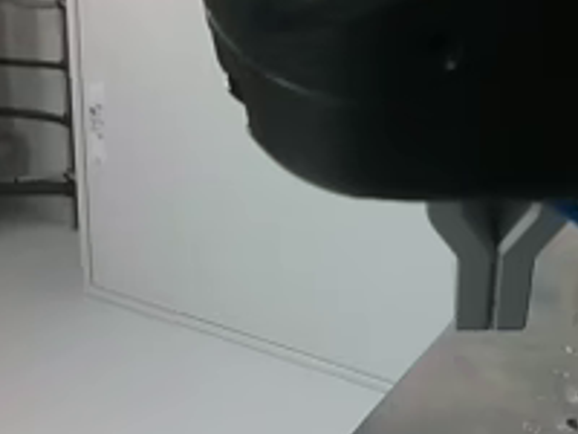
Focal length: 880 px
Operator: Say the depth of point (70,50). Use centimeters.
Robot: 159
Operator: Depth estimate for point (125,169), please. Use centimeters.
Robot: 162
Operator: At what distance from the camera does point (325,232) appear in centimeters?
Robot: 145
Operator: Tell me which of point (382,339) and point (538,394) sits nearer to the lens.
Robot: point (538,394)
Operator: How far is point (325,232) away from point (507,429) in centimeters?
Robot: 117
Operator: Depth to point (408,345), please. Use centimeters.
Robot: 143
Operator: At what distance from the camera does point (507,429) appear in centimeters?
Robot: 28
